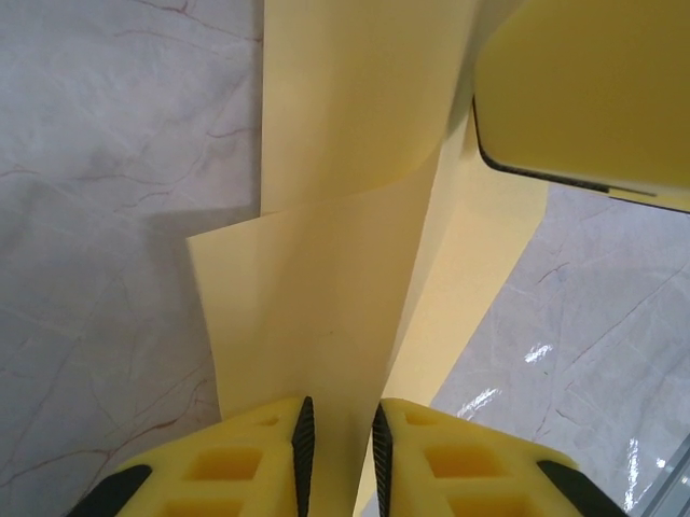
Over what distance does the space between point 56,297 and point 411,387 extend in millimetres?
84

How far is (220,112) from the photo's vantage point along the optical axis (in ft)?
0.264

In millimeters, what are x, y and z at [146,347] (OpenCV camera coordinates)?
(-35, 16, 77)

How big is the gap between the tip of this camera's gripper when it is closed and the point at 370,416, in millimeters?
6

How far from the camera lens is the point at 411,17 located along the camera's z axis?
91 millimetres

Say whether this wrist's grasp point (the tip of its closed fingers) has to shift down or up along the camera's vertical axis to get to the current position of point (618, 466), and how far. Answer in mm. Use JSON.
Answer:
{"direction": "down", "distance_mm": 55}

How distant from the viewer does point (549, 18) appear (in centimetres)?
4.5

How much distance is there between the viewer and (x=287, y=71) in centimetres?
8.5

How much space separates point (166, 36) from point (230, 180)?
2.7cm

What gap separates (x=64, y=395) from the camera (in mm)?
71

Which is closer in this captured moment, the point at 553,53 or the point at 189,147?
the point at 553,53

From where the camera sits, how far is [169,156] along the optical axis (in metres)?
0.076

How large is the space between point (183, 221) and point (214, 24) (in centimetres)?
3.7

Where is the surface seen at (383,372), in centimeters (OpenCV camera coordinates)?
(1.1, 2.7, 10.3)

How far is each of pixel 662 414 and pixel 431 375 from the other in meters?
0.162

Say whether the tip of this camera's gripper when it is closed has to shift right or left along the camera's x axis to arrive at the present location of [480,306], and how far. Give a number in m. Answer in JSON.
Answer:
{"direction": "right", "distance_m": 0.041}

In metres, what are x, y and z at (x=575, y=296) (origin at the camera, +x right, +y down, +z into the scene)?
(0.085, 0.013, 0.152)

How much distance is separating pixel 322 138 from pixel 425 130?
0.025 meters

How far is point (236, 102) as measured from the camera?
0.269 ft

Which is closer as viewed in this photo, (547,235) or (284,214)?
(284,214)

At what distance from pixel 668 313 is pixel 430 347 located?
0.154 meters

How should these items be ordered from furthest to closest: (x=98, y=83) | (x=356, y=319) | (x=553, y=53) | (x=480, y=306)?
1. (x=480, y=306)
2. (x=356, y=319)
3. (x=98, y=83)
4. (x=553, y=53)

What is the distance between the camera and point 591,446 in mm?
168

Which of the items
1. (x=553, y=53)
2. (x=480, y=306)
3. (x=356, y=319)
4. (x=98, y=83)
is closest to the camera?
(x=553, y=53)

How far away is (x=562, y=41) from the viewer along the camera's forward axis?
1.72 inches

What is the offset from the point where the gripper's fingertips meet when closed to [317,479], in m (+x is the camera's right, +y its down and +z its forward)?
(-0.006, 0.015, 0.003)
